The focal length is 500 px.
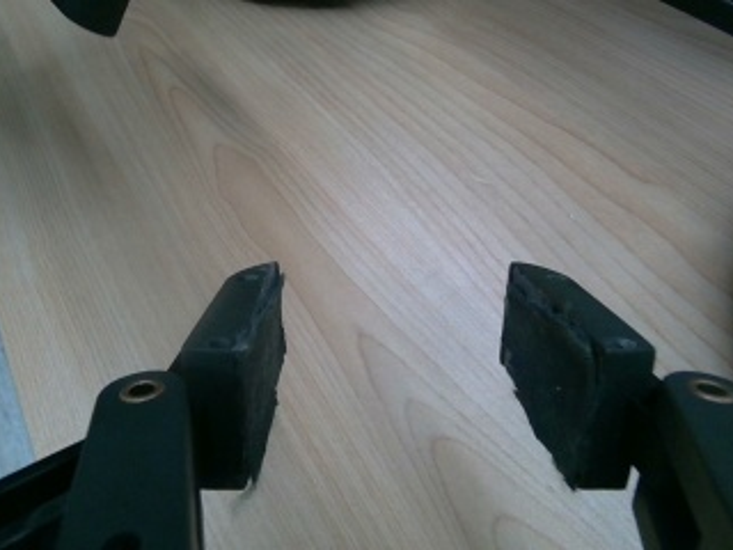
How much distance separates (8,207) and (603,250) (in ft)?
0.93

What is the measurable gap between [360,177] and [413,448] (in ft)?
0.39

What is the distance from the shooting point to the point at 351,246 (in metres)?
0.21

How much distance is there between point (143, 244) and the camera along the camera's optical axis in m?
0.23

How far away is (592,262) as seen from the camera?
188 millimetres

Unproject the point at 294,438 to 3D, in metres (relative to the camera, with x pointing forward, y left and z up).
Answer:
(0.174, 0.025, -0.058)

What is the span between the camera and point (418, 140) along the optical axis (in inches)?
9.01

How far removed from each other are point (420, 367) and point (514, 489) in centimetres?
4.9

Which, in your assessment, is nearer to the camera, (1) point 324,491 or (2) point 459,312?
(1) point 324,491

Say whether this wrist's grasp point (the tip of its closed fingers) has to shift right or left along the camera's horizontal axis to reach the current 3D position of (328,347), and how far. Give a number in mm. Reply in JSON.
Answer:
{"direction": "left", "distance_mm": 20}

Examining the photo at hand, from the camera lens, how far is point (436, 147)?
0.23 meters

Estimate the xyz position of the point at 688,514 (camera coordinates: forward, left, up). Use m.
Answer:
(0.062, -0.040, -0.030)

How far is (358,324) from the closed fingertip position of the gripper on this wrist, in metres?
0.08

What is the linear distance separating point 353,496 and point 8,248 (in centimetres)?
20.6

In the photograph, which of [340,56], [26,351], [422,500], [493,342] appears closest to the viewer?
[422,500]

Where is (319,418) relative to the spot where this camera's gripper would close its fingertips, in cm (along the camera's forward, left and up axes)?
(6.4, 2.3, -4.4)

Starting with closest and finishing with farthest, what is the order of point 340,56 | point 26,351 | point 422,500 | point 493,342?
point 422,500 → point 493,342 → point 26,351 → point 340,56

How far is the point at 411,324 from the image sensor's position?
0.19 metres

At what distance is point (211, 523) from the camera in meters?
0.17

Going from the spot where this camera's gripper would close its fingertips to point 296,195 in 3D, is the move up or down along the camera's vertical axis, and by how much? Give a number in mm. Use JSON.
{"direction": "up", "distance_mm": 42}

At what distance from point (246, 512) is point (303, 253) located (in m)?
0.10

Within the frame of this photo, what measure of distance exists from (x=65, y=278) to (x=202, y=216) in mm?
69

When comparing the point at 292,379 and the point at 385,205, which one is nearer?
the point at 292,379

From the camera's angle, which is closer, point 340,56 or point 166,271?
point 166,271

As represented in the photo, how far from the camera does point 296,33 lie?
0.915ft

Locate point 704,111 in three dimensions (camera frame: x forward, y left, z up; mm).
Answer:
(212, -143, 69)

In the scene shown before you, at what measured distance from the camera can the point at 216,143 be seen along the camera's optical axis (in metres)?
0.25
